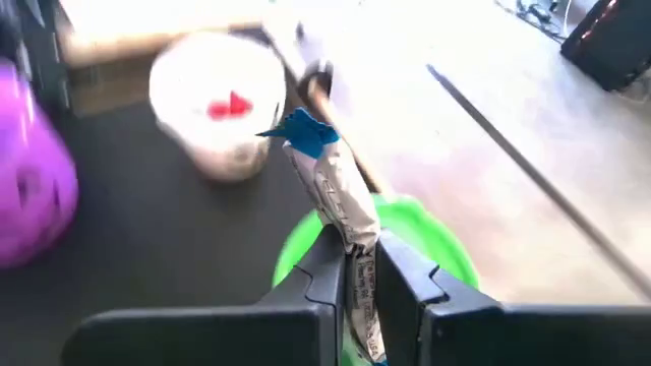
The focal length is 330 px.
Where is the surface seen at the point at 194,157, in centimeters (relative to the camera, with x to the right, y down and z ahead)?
(-16.9, -3.2, 40.5)

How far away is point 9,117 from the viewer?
29.3cm

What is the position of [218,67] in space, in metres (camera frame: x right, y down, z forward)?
(-0.141, -0.143, 0.406)

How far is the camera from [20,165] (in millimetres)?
289

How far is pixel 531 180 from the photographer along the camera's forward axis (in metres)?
1.70

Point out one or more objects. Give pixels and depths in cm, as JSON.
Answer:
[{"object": "blue-and-silver candy", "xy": [332, 193], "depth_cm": 8.7}]

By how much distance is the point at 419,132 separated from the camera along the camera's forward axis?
69.71 inches

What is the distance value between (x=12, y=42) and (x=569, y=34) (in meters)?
3.20

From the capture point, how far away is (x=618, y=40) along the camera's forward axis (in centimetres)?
217.1

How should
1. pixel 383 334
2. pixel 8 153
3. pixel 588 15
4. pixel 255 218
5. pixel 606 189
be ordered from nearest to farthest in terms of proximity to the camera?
pixel 383 334 → pixel 8 153 → pixel 255 218 → pixel 606 189 → pixel 588 15

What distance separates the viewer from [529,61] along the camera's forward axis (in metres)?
2.28

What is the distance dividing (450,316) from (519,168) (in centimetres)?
194.0

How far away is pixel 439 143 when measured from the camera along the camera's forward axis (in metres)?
1.75

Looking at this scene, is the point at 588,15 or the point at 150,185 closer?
the point at 150,185

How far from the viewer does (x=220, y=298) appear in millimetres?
358

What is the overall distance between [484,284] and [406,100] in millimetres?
1059

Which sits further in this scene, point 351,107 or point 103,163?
point 351,107

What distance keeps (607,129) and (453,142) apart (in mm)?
1071
